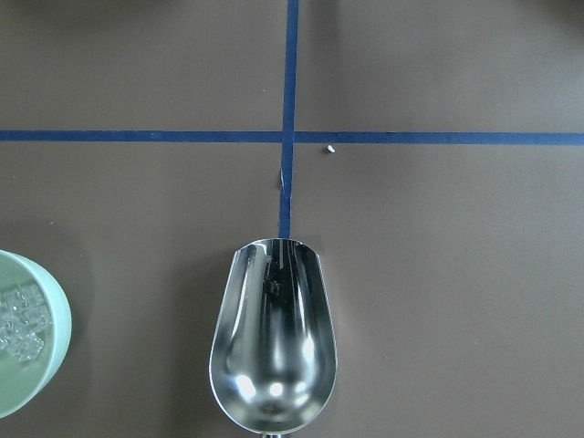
<question>Depth to the empty metal scoop @ (274, 348), please. (Unit: millimetres) Answer in JSON.</question>
<answer>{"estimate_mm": 334}</answer>
<question>How far away does the spot at pixel (78, 204) sit from the point where this was shot (millimetres)? Answer in JSON.</question>
<answer>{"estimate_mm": 386}</answer>
<question>Give me the range from the camera to the spot at pixel (95, 362). (Unit: millimetres) Answer in JSON.</question>
<answer>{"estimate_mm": 376}</answer>
<question>Is the spot at pixel (394, 129) less than 200 mm from the camera? Answer in JSON.</question>
<answer>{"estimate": false}</answer>
<question>Could you work out the distance between the spot at pixel (357, 234) and the spot at pixel (349, 390) (millimetres)? Answer in JSON.</question>
<answer>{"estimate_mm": 130}</answer>
<question>I'd like the distance from the camera to the spot at pixel (349, 390). (Unit: millimetres) Answer in JSON.</question>
<answer>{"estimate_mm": 354}</answer>
